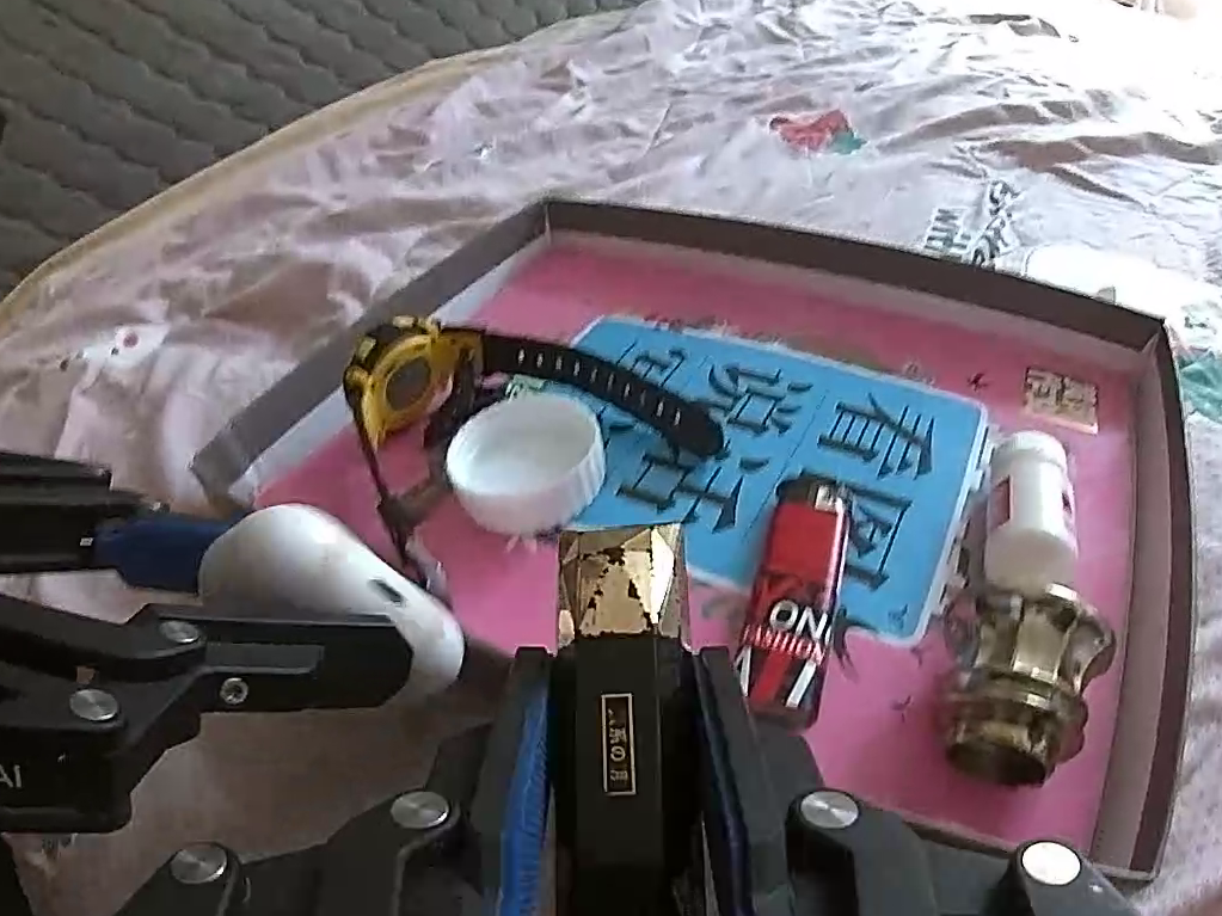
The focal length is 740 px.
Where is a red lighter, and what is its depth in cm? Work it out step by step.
Position in the image: (797, 585)
Edge pixels: (751, 592), (837, 607)
Apparent size = sqrt((837 - 751)**2 + (607 - 592)**2) = 87 px
Actual size ~ 2.3 cm
Depth = focal length * actual size / apparent size = 740 * 2.3 / 87 = 19.6 cm
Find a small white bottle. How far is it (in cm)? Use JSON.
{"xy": [1029, 478], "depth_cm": 18.4}
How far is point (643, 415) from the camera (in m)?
0.25
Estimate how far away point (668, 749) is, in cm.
10.1
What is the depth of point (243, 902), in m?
0.06
